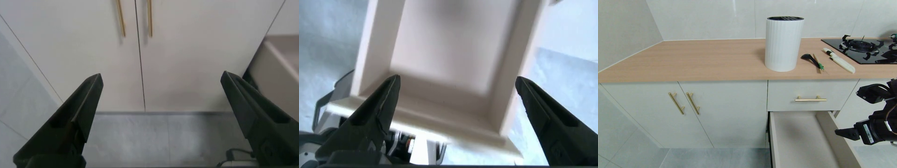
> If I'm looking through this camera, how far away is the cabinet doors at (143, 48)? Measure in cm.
53.9
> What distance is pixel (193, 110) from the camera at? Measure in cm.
80.8
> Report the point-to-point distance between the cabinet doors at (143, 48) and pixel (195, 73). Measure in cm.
22.8
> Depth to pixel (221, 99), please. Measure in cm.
74.4
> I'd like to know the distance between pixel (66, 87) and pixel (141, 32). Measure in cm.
40.8
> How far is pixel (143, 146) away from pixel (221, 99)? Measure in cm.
43.5
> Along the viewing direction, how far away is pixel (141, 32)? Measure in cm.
49.4
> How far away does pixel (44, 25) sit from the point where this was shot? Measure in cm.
47.7
